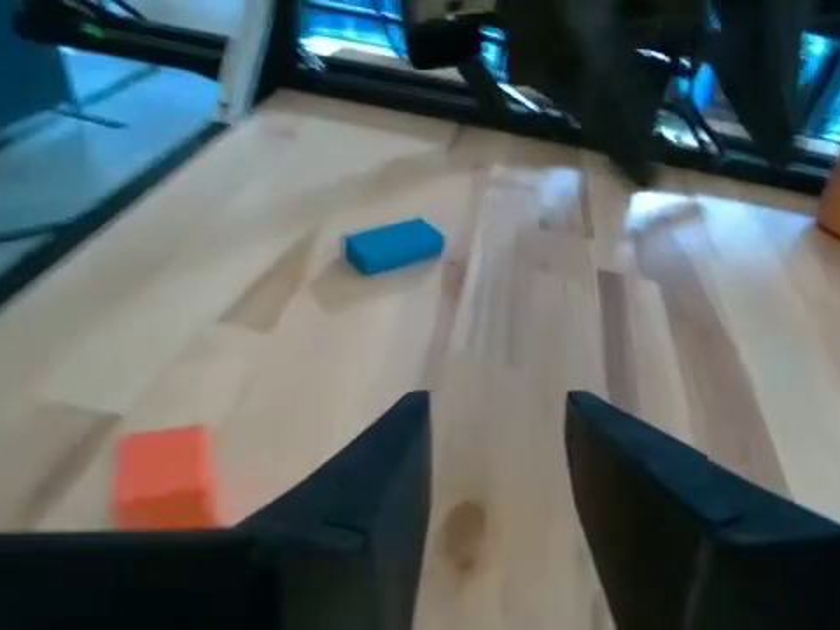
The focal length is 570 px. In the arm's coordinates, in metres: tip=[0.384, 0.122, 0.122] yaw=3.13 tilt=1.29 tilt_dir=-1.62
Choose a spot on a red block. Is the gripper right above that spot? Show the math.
Red block: pixel (163, 476)
Spot straight below the gripper: below the picture
Offset right in the picture ≈ -0.102 m
Offset up in the picture ≈ 0.050 m
Picture right, in the arm's axes = (cos(yaw), sin(yaw)) = (cos(3.13), sin(3.13)) = (-1.000, 0.012)
Picture up, in the arm's axes = (-sin(yaw), cos(yaw)) = (-0.012, -1.000)
Move = offset right × picture right + offset up × picture up = -0.102 × (-1.000, 0.012) + 0.050 × (-0.012, -1.000) = (0.101, -0.051) m
Target = tip + move = (0.384, 0.122) + (0.101, -0.051) = (0.485, 0.071) m
Distance to move = √(0.101² + (-0.051)²) = 0.113 m
Lined up (within 0.02 m)? 0.113 ≥ 0.02, so no
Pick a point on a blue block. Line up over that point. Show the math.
Blue block: pixel (392, 247)
Spot straight below the gripper: below the picture
Offset right in the picture ≈ -0.036 m
Offset up in the picture ≈ 0.238 m
Picture right, in the arm's axes = (cos(yaw), sin(yaw)) = (cos(3.13), sin(3.13)) = (-1.000, 0.012)
Picture up, in the arm's axes = (-sin(yaw), cos(yaw)) = (-0.012, -1.000)
Move = offset right × picture right + offset up × picture up = -0.036 × (-1.000, 0.012) + 0.238 × (-0.012, -1.000) = (0.033, -0.238) m
Target = tip + move = (0.384, 0.122) + (0.033, -0.238) = (0.417, -0.116) m
Distance to move = √(0.033² + (-0.238)²) = 0.240 m
Lined up already (within 0.02 m)? 0.240 ≥ 0.02, so no
